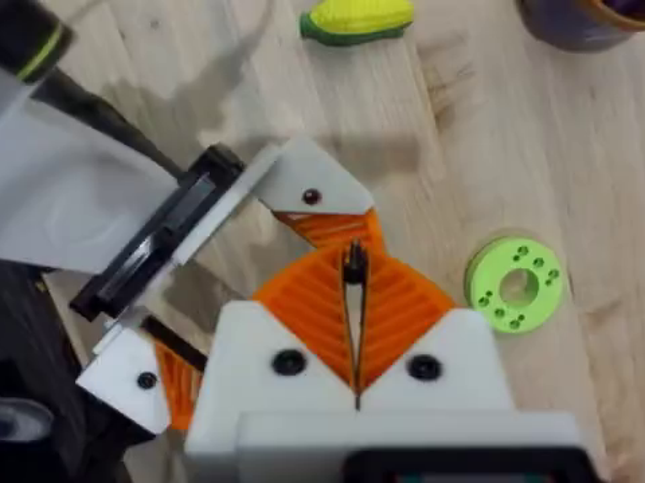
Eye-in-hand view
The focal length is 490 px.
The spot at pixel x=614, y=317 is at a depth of 18.4 in.
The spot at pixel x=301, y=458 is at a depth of 4.1 in.
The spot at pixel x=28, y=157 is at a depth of 6.3 in.
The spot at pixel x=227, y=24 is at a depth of 15.5 in.
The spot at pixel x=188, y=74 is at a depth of 15.7 in.
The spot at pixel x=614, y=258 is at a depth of 18.0 in.
